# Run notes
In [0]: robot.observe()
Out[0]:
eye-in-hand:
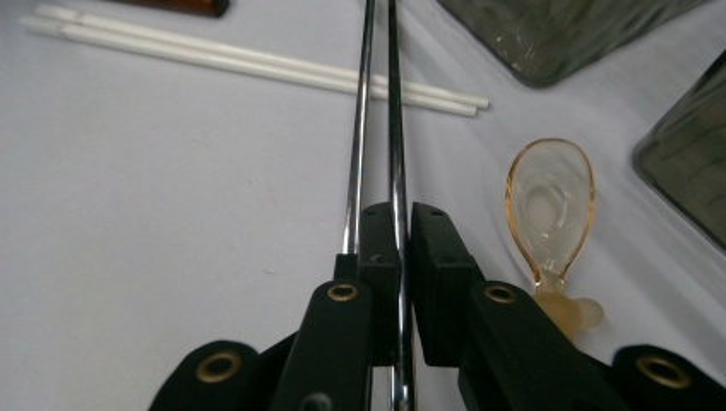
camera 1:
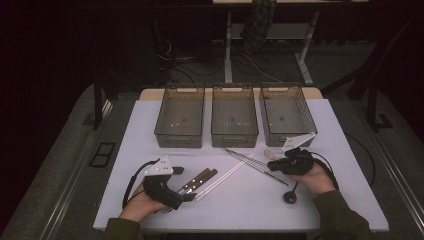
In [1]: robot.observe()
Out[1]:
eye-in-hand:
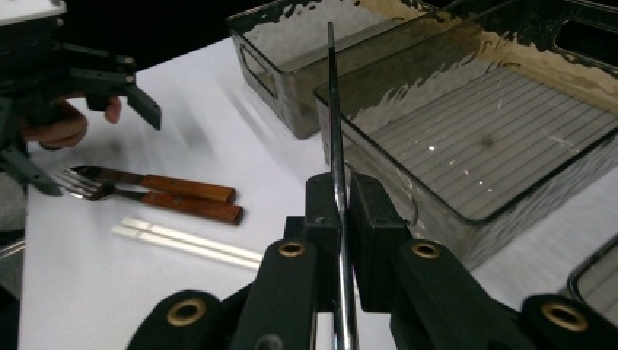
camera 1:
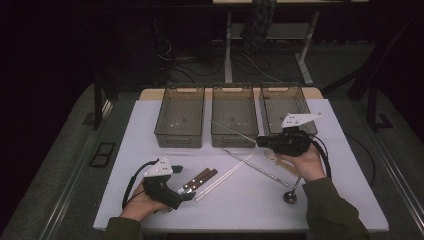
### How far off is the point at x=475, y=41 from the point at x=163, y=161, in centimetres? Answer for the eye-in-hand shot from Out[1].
~33.4 cm

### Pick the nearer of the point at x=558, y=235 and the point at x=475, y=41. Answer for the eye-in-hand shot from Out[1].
Should be the point at x=558, y=235.

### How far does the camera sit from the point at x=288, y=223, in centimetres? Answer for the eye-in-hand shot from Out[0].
Roughly 13.8 cm.

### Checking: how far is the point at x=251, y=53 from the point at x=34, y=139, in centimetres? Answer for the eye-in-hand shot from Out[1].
Estimated: 21.5 cm.

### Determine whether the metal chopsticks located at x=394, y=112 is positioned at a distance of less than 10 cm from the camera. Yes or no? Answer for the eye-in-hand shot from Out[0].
no

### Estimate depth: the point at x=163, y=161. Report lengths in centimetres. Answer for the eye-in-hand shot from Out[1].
Roughly 32.7 cm.

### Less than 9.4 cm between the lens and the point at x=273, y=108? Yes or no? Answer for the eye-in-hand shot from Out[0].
no

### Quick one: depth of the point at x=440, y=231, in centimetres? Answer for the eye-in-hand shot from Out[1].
17.4 cm or so.

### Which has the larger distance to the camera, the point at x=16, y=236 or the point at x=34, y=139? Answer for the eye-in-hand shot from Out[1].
The point at x=16, y=236 is farther.

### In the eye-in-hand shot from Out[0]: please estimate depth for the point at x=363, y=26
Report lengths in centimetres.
Estimated at 17.6 cm.

